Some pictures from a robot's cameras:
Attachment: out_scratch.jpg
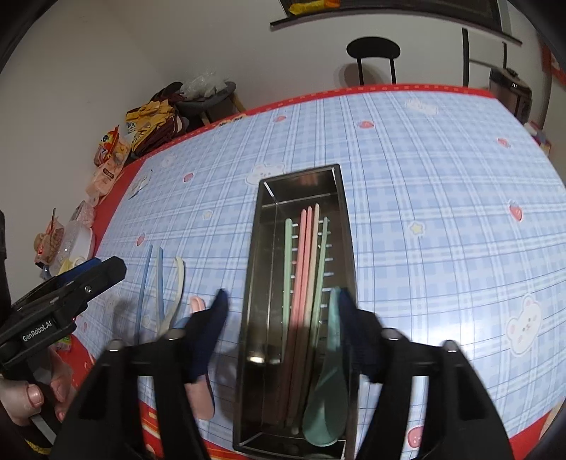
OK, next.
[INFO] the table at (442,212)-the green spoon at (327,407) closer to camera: the green spoon
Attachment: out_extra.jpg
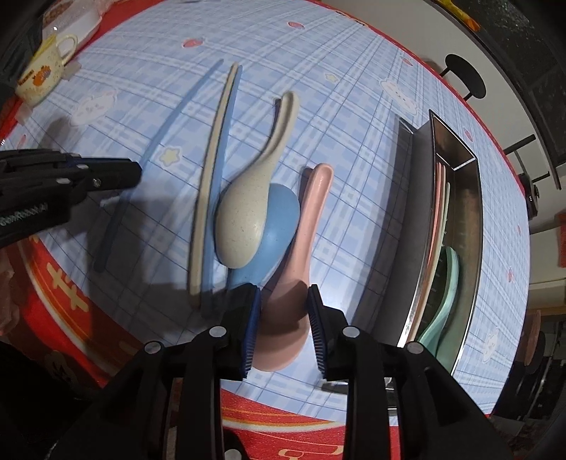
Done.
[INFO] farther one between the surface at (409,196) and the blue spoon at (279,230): the surface at (409,196)
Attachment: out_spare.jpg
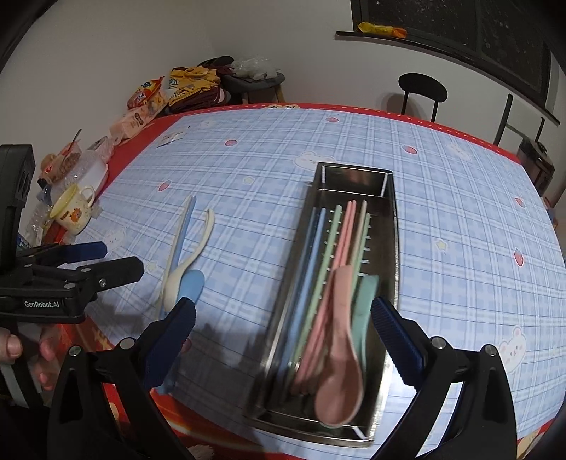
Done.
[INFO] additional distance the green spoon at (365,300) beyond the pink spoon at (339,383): 40 mm
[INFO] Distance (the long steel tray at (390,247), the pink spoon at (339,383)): 132 mm
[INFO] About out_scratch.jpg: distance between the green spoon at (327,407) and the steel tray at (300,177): 227 mm
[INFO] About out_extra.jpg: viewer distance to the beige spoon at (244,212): 119 mm
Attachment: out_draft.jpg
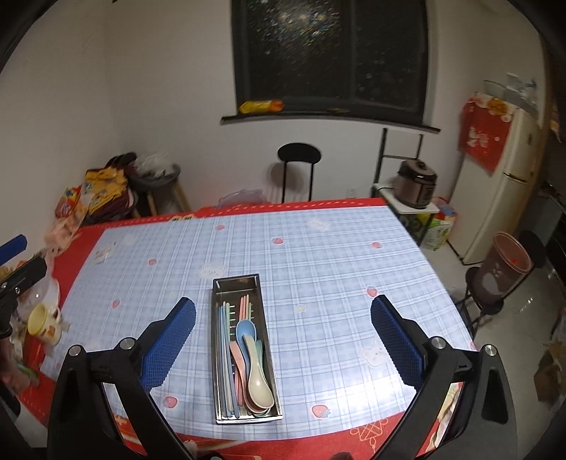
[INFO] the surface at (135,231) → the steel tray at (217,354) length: 550 mm
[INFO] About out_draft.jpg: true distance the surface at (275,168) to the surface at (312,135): 323 mm
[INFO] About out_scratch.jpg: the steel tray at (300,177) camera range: 242 mm
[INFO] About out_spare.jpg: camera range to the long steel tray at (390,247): 195 mm
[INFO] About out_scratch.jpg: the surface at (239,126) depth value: 452 mm
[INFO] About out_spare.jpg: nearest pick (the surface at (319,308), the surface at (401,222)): the surface at (319,308)
